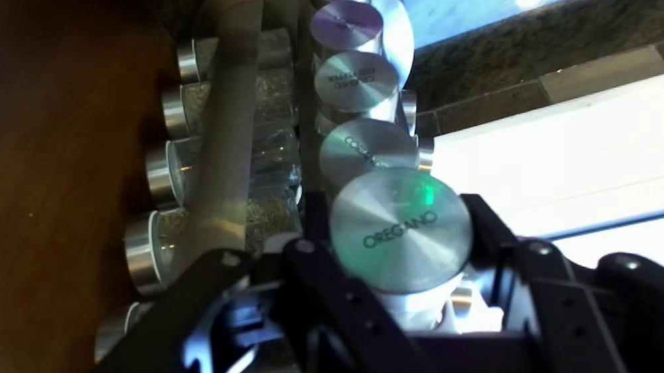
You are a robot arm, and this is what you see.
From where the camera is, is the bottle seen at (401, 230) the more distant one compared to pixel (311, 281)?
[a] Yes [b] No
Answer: a
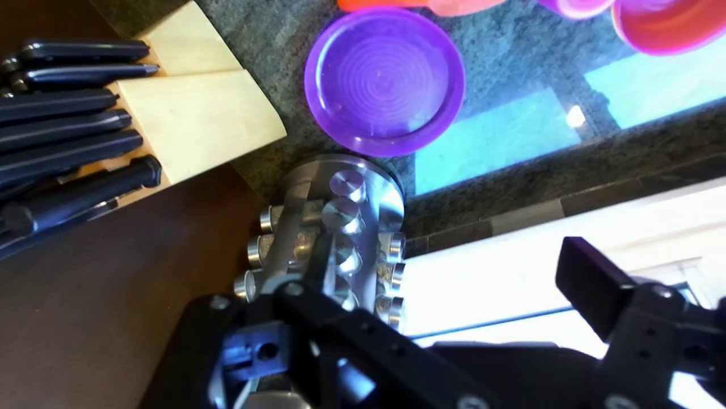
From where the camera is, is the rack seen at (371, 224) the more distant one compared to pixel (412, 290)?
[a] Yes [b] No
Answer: b
